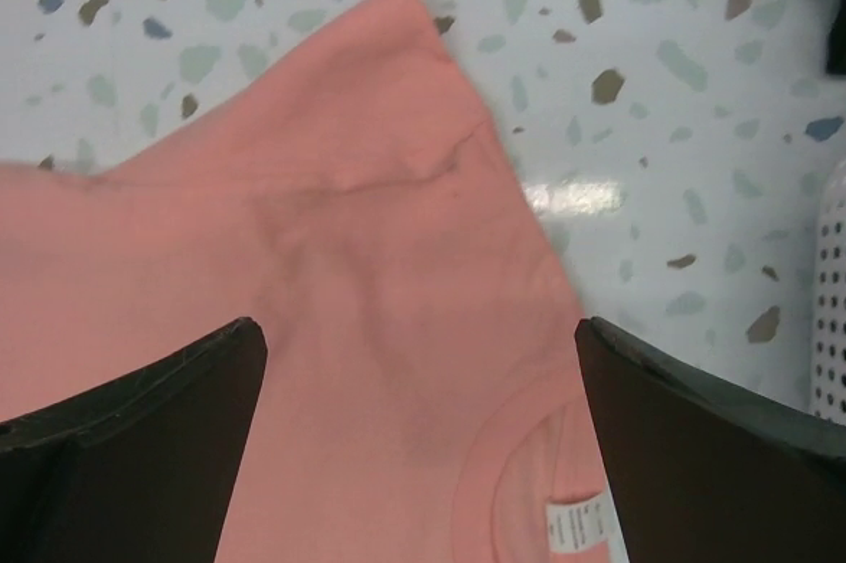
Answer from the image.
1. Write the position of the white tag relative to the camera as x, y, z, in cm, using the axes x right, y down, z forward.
(8.1, 13.7, 29.2)
